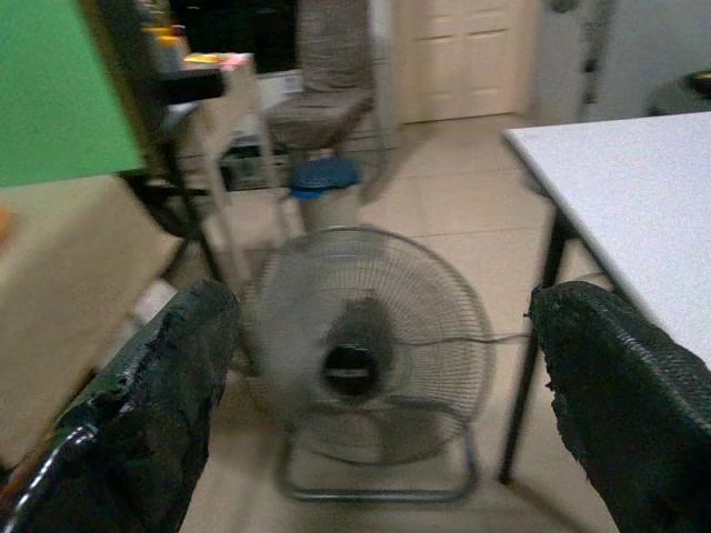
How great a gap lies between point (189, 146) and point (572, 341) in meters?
0.921

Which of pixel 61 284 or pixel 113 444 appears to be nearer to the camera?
pixel 113 444

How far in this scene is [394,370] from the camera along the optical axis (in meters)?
0.776

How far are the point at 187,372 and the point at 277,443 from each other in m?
0.970

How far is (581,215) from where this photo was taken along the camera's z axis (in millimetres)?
409

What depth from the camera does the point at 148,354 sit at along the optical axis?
70mm

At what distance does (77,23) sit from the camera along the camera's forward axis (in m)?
0.494

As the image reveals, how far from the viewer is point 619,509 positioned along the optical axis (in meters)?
0.076

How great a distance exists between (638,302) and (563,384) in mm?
275

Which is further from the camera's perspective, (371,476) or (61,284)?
(371,476)

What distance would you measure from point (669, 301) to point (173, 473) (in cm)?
34.5

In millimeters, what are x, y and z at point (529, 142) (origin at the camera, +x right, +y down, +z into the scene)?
(214, -149, 557)

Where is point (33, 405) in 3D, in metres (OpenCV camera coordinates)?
(-0.286, 0.126, 0.404)

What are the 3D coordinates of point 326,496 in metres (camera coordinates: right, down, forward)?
(-0.054, 0.429, 0.836)

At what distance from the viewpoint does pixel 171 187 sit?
2.608ft

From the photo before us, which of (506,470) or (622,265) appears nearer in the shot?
(622,265)

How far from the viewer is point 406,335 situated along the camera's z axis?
30.81 inches

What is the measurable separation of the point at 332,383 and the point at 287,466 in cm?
27.5

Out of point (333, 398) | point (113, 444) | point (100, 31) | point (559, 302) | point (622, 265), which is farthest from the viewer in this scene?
point (333, 398)

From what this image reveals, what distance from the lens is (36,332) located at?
413mm

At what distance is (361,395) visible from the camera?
75.4cm

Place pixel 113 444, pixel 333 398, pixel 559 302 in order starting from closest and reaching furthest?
pixel 113 444 < pixel 559 302 < pixel 333 398

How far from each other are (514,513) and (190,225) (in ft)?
2.515
